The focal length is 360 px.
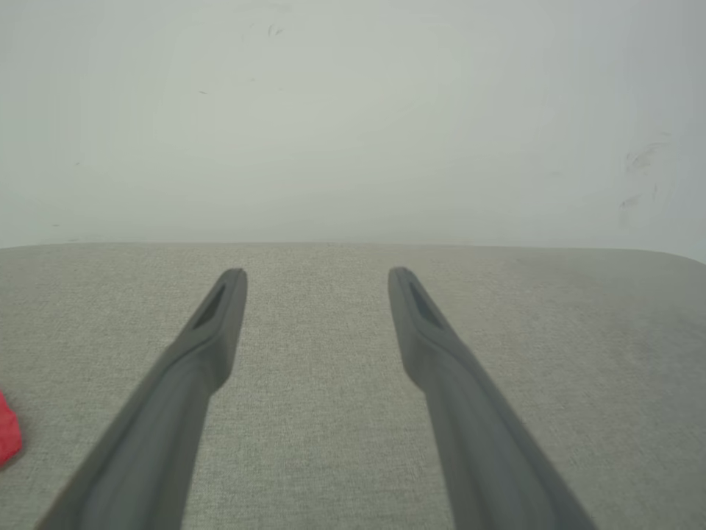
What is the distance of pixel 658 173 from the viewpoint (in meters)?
0.751

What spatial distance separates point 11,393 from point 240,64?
487 mm

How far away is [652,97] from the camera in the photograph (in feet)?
2.178

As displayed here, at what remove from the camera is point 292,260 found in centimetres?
42.2

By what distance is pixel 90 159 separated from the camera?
536 mm

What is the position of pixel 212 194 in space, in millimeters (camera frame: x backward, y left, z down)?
(-600, 243, -121)

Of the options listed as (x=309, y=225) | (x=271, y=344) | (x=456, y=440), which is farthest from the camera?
(x=309, y=225)

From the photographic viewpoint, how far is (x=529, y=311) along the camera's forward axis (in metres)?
0.372

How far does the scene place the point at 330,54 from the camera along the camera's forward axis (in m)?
0.530

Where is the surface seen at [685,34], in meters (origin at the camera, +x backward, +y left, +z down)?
(-0.615, -0.585, -0.404)

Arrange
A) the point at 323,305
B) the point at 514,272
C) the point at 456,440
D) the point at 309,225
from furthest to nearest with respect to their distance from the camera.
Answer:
the point at 309,225
the point at 514,272
the point at 323,305
the point at 456,440

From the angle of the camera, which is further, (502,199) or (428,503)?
(502,199)

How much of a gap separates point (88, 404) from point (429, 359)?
9.78 inches

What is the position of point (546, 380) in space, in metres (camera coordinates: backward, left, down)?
(-0.290, -0.150, 0.090)

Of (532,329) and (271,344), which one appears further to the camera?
(532,329)

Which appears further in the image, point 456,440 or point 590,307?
point 590,307

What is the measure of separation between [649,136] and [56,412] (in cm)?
96.8

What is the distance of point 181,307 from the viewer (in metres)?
0.316

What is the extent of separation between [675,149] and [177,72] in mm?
937

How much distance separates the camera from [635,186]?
2.481ft

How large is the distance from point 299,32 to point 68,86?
0.350 m

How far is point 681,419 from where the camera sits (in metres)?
0.274

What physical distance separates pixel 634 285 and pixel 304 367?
43.3 cm
